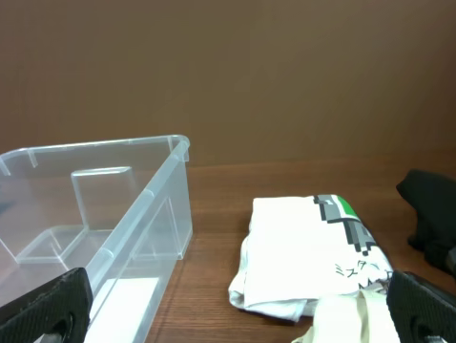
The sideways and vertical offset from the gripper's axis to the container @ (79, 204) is 0.25 metres to the left and 0.17 metres down.
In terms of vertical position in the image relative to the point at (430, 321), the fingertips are further up.
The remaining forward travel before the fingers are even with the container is 0.32 metres.
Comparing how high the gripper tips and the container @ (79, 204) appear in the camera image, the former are lower.
